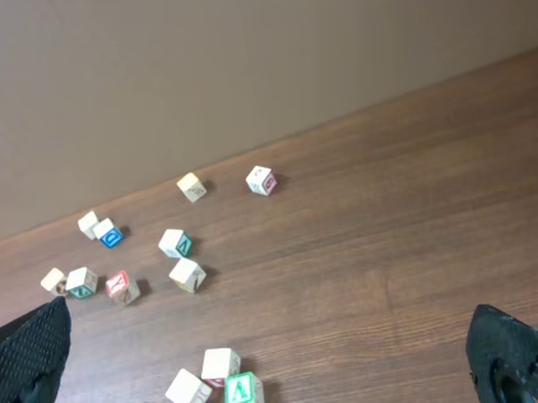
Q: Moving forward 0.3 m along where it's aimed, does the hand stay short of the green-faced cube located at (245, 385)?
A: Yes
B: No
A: B
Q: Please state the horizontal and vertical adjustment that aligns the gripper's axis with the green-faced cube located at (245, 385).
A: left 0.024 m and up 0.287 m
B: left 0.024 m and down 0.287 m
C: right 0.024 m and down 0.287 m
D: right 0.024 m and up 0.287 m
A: B
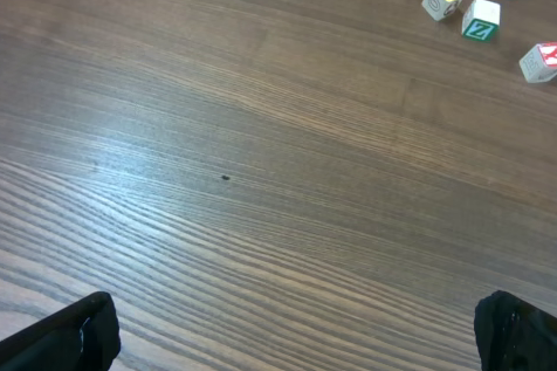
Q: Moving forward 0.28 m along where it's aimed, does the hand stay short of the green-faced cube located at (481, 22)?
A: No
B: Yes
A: B
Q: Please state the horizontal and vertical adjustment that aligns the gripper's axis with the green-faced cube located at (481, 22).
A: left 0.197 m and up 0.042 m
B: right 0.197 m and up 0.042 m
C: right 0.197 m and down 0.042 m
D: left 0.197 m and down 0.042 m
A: B
